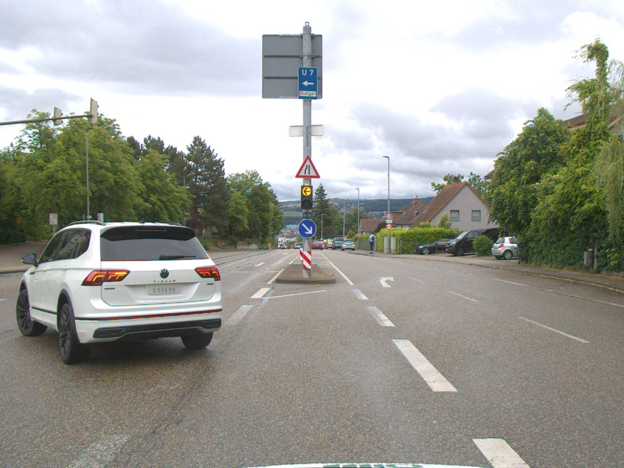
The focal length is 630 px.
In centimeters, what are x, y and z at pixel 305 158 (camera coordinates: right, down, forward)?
(-21, -234, 2059)

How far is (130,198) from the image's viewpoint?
57.0 m

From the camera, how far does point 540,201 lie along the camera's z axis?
27.5m

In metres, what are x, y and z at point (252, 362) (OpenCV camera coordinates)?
(-0.70, 1.44, 7.47)

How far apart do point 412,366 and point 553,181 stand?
75.8 ft

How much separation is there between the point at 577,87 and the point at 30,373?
2392cm

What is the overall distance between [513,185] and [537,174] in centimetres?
141

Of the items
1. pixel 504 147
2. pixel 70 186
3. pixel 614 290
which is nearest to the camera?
pixel 614 290

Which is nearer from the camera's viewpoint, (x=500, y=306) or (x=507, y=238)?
(x=500, y=306)

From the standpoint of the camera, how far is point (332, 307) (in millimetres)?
13070

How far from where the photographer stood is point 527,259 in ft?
111

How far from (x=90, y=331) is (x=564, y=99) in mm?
23347

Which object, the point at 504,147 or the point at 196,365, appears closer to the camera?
the point at 196,365

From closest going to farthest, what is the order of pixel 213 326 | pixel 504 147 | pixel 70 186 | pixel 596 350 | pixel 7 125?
pixel 213 326 → pixel 596 350 → pixel 7 125 → pixel 504 147 → pixel 70 186

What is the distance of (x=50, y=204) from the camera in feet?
144

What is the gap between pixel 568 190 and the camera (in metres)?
25.4

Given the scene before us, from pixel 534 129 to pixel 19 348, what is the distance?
98.3 ft

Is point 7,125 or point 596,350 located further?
point 7,125

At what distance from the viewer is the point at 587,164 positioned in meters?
24.7

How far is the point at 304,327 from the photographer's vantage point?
10382 mm

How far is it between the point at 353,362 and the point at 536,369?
2.12m

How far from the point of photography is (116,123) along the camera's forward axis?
240 feet

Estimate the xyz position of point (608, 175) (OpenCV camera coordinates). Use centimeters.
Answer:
(926, -173, 1925)
